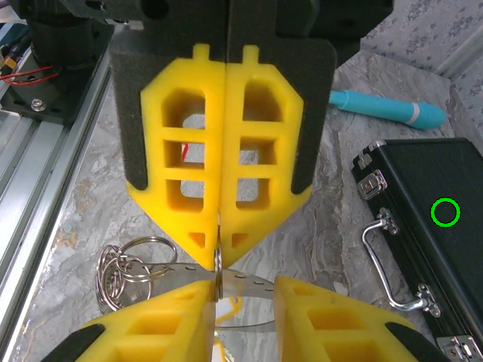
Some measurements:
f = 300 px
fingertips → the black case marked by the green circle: 35.1 cm.
